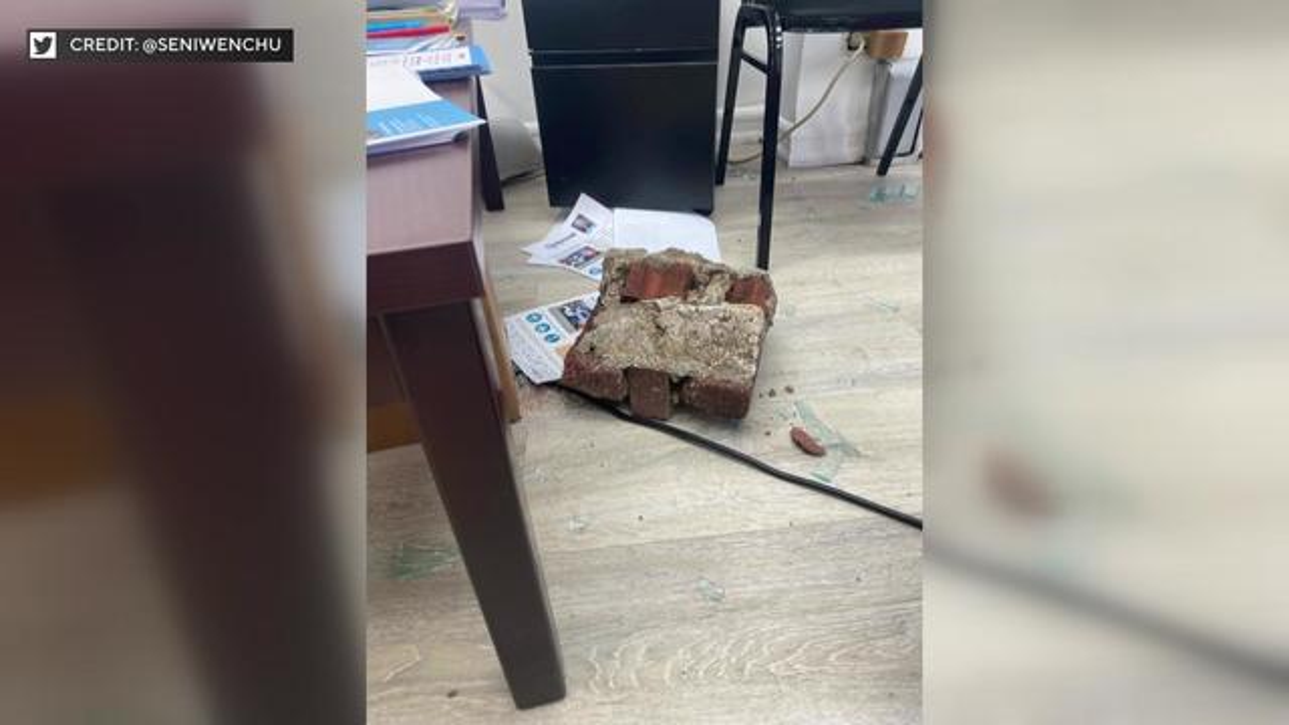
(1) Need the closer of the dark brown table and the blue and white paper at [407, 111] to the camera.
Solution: I'd say the dark brown table.
